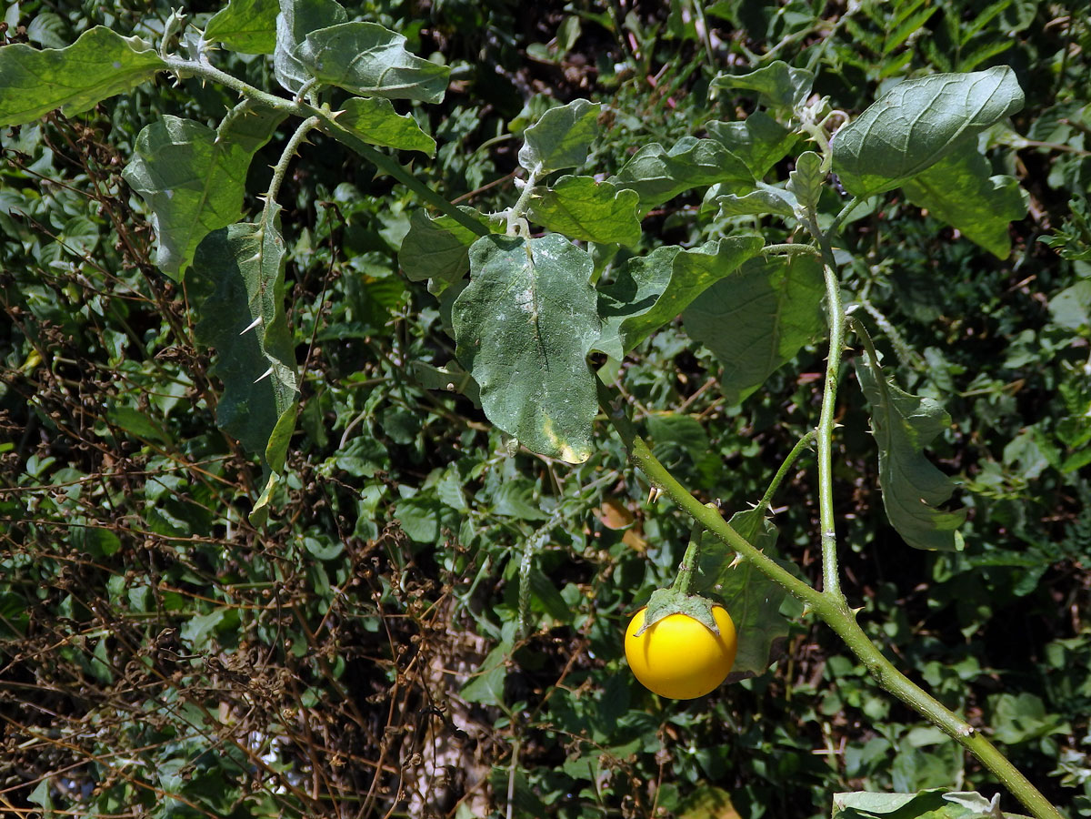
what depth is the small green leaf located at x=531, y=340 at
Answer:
Seen from the camera, the small green leaf located at x=531, y=340 lies at a depth of 313 mm.
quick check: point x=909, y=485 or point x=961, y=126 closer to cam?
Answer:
Of point x=961, y=126 and point x=909, y=485, the one nearer the lens is point x=961, y=126.
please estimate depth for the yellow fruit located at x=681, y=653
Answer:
The z-distance from the camera to the yellow fruit located at x=681, y=653 is 336 mm.
